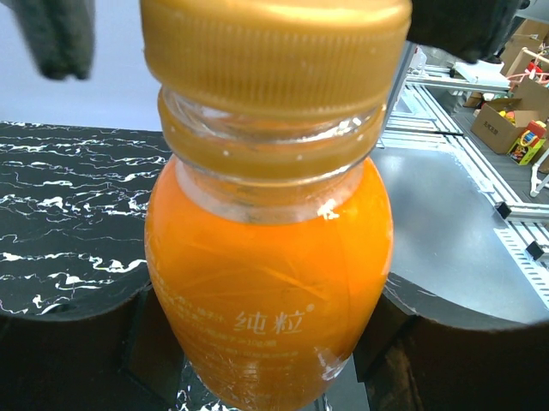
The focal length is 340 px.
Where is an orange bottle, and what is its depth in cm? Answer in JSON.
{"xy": [269, 224], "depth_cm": 7.0}
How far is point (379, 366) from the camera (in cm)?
9.4
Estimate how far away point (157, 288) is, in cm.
8.7
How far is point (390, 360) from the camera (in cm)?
8.7
